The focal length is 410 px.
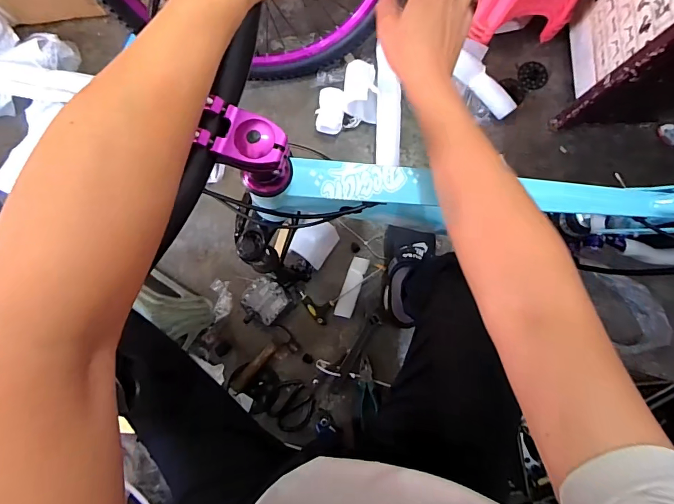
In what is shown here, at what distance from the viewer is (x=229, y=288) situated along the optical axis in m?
0.999

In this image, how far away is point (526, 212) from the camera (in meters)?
0.346

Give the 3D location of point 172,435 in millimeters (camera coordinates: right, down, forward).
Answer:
(-243, 270, 609)

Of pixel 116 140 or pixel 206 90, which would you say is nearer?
pixel 116 140

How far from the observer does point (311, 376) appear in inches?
38.63

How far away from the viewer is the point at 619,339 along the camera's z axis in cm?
101.6

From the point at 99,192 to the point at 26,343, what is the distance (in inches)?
2.95

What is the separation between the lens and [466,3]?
441 millimetres

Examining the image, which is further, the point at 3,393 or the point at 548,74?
the point at 548,74

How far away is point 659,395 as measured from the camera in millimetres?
911

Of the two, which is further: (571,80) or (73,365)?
(571,80)

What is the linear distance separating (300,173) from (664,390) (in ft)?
3.212

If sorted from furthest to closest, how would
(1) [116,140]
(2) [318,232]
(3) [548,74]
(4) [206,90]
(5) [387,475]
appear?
(3) [548,74], (2) [318,232], (5) [387,475], (4) [206,90], (1) [116,140]

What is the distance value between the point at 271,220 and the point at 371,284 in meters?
0.497

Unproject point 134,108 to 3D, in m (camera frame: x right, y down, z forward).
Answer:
(-0.108, -0.077, 0.217)

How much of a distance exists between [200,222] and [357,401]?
22.51 inches

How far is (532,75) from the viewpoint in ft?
3.508

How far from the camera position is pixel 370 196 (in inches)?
17.31

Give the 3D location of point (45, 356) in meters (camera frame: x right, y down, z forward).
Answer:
(-0.130, 0.047, 0.184)

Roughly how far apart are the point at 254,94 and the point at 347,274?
1.808 feet

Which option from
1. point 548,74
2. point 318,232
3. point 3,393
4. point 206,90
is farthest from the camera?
point 548,74

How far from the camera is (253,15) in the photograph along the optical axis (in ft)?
1.057

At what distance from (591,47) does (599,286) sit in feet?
1.903
